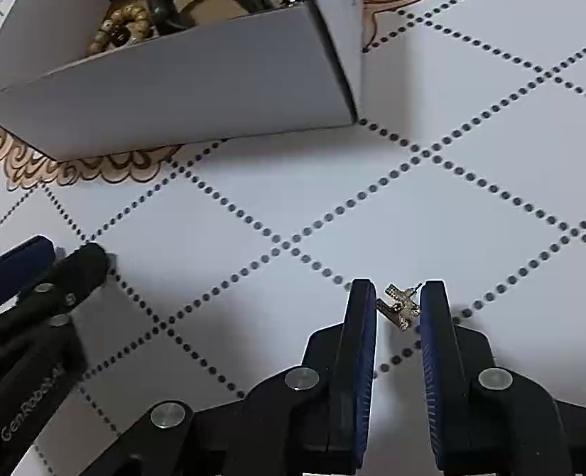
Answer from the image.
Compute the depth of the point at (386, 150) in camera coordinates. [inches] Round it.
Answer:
roughly 6 inches
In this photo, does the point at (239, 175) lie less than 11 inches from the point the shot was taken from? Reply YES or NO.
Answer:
YES
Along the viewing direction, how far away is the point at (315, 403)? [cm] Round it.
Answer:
roughly 8 centimetres
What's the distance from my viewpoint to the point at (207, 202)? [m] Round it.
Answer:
roughly 0.18 metres
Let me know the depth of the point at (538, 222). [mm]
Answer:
roughly 136 millimetres
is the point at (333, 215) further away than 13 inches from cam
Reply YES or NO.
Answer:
NO
